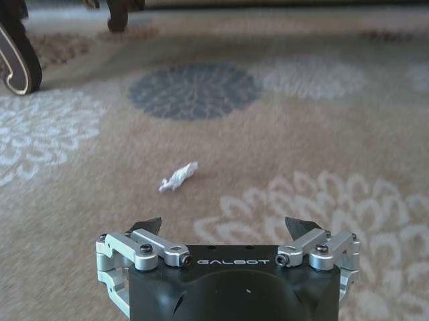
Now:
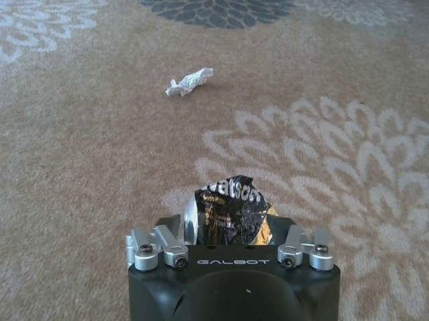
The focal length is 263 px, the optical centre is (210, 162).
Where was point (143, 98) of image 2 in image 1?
[141, 196]
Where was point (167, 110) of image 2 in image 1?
[162, 205]
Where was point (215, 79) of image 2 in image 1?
[201, 170]
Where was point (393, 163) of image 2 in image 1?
[364, 227]
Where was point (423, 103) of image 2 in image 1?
[385, 165]
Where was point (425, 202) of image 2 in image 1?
[397, 262]
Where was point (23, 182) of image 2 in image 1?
[41, 293]
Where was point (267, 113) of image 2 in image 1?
[248, 195]
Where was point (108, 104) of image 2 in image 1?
[112, 206]
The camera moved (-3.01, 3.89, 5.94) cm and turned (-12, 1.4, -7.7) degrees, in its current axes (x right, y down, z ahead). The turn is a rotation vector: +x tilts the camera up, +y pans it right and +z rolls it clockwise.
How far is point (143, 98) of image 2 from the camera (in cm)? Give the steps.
In image 1: (141, 196)
Lens distortion: small
Without the rotation = (141, 196) rotated by (12, -1.4, 7.7) degrees = (134, 131)
Parallax in y = 131 - 98 = 33 px
Pixels from centre = 131 - 162 = -31 px
Depth = (focal length * move down - pixels from centre * move ahead) / parallax = (263 * 3.89 - (-31) * 5.94) / 33 = (1023.07 - (-184.14)) / 33 = 1207.21 / 33 = 36.6 cm
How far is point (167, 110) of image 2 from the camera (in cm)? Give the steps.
In image 1: (162, 205)
Lens distortion: small
Without the rotation = (162, 205) rotated by (12, -1.4, 7.7) degrees = (154, 143)
Parallax in y = 143 - 110 = 33 px
Pixels from centre = 143 - 162 = -19 px
Depth = (focal length * move down - pixels from centre * move ahead) / parallax = (263 * 3.89 - (-19) * 5.94) / 33 = (1023.07 - (-112.86)) / 33 = 1135.93 / 33 = 34.4 cm
